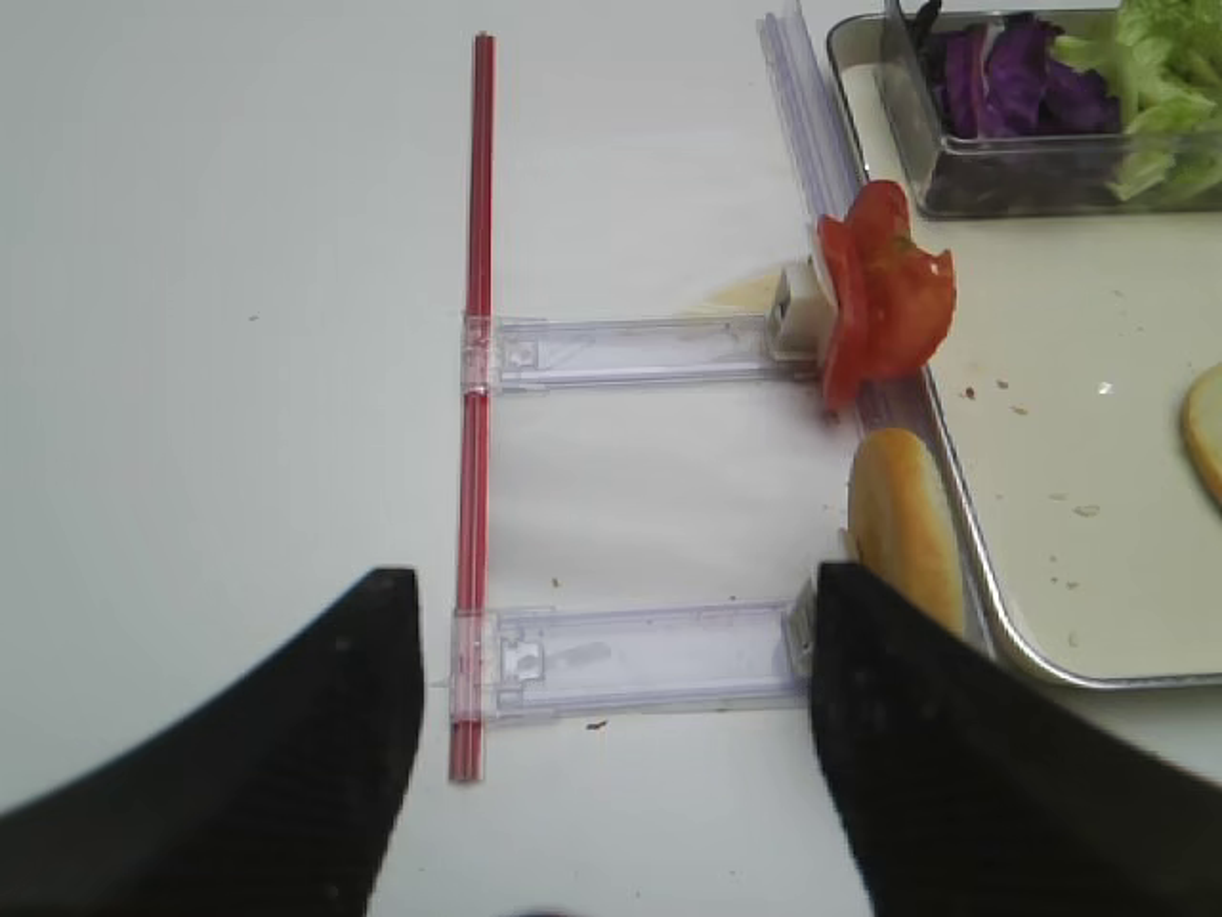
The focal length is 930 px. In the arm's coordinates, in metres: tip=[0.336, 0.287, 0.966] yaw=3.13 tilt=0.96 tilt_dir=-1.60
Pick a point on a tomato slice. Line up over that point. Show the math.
Tomato slice: at (850, 335)
Spot straight below the gripper: (599, 873)
Offset right in the picture ≈ 0.094 m
Offset up in the picture ≈ 0.173 m
Picture right, in the arm's axes = (cos(yaw), sin(yaw)) = (cos(3.13), sin(3.13)) = (-1.000, 0.012)
Picture up, in the arm's axes = (-sin(yaw), cos(yaw)) = (-0.012, -1.000)
Move = offset right * picture right + offset up * picture up = 0.094 * (-1.000, 0.012) + 0.173 * (-0.012, -1.000) = (-0.096, -0.172) m
Target = tip + move = (0.336, 0.287) + (-0.096, -0.172) = (0.240, 0.115) m
Distance to move = sqrt((-0.096)^2 + (-0.172)^2) = 0.197 m
Lined up before the move (within 0.02 m)? 0.197 >= 0.02, so no
